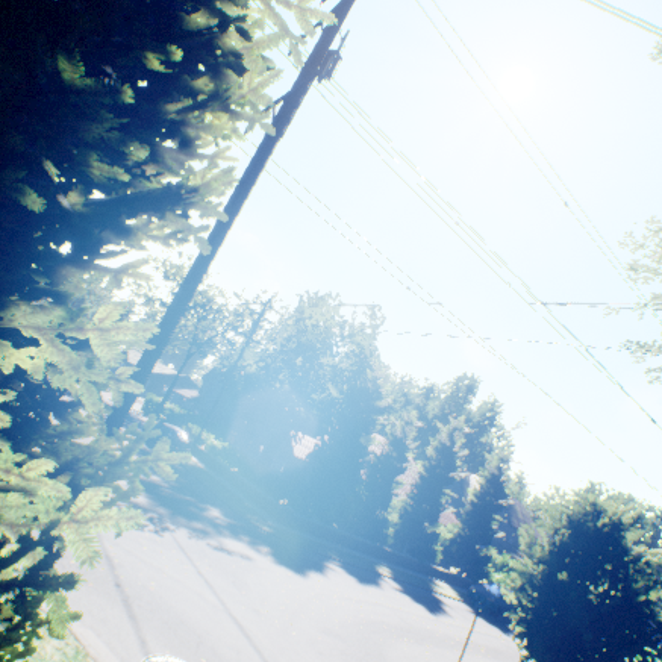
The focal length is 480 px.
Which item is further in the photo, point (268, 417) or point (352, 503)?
point (268, 417)

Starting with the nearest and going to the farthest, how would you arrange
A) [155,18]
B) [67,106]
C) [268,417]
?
1. [67,106]
2. [155,18]
3. [268,417]

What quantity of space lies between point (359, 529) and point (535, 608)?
19.1m

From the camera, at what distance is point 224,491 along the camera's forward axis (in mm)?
26593

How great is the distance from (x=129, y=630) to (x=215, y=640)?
1.91 metres

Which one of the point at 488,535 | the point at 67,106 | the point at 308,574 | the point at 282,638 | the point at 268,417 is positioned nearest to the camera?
the point at 67,106

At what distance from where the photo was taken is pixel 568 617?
35.2 ft

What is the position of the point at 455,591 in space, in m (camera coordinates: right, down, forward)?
(7.92, 16.72, 30.13)

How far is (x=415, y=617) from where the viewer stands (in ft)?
62.4

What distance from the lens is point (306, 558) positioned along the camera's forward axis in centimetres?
2021

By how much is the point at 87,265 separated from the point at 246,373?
93.6 ft

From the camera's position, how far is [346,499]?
28545mm

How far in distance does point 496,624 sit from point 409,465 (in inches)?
388

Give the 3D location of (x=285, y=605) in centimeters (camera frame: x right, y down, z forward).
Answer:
(-128, 776, 1323)

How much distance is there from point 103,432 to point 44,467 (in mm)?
1004

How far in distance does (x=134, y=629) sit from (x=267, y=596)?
567 cm

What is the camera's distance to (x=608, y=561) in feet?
36.4

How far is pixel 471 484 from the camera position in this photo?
68531 mm

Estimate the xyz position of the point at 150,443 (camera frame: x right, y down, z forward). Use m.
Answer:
(-12.24, 7.73, 32.45)

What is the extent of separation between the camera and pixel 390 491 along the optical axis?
29.8m

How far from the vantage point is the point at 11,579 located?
2.30 metres

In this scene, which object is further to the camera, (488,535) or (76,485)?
(488,535)

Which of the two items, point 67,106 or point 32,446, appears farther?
point 32,446
